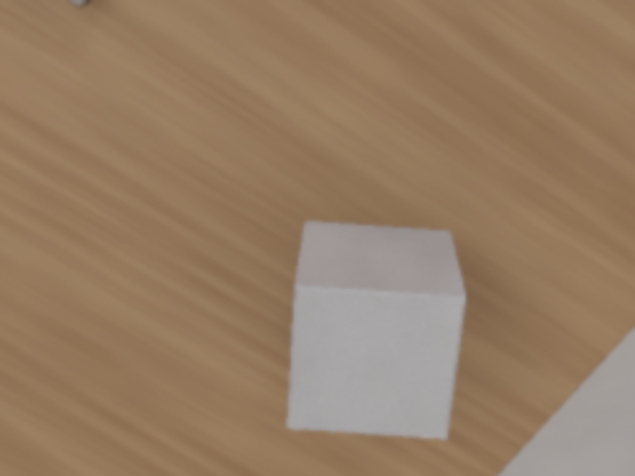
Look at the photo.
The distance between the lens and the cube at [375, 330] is 213 mm.
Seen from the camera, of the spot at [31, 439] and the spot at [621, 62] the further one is the spot at [31, 439].
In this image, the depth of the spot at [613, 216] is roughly 242 mm.
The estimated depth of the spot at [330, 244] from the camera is 232 mm.
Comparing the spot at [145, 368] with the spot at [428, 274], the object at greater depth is the spot at [145, 368].
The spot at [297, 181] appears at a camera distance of 242 mm.
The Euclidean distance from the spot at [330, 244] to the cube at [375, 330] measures 31 mm.
